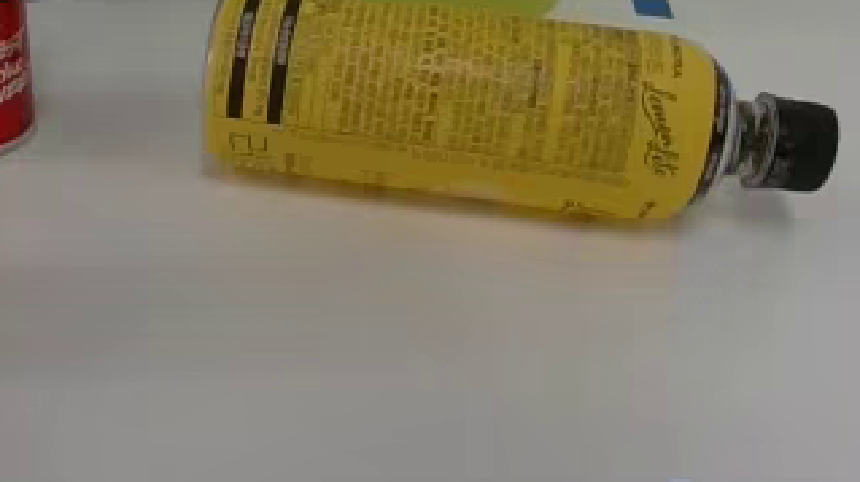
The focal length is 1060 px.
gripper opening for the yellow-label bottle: 6 centimeters.
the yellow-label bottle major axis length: 20 centimeters.
